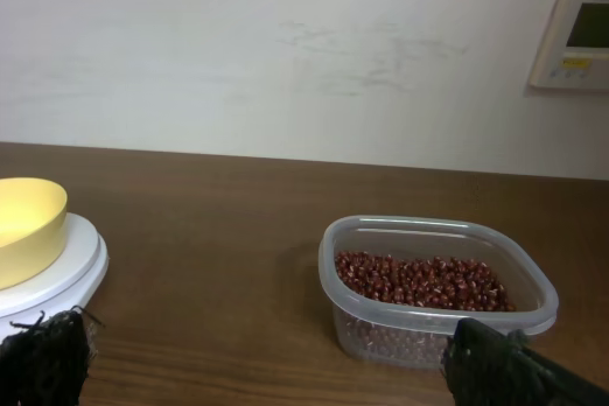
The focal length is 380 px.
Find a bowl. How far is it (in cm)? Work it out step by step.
Location: (393, 334)
Opposite edges: (322, 287), (558, 299)
Apparent size = √((558 − 322)² + (299 − 287)²) = 236 px
True size ≈ 15.8 cm
Distance = focal length × true size / apparent size = 380 × 15.8 / 236 = 25.4 cm
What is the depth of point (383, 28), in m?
0.525
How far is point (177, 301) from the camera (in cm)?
33.9
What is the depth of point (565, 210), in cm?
51.0
